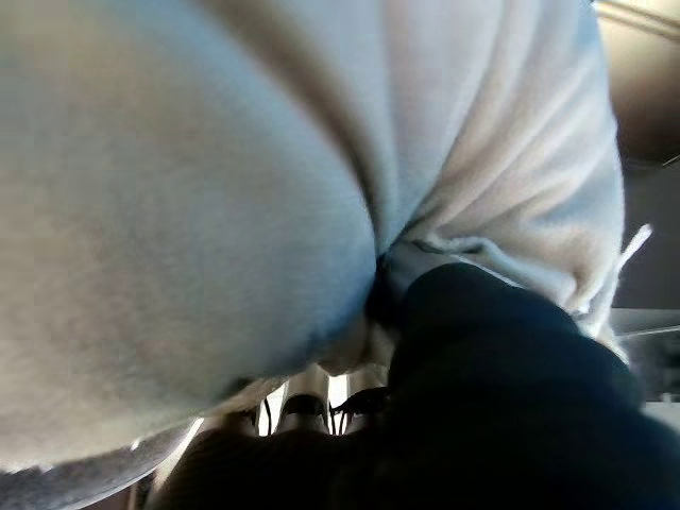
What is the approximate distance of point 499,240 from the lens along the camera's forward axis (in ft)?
0.27

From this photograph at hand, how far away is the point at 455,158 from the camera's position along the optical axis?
0.08 meters

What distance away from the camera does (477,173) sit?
76 millimetres

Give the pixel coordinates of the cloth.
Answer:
(265, 158)
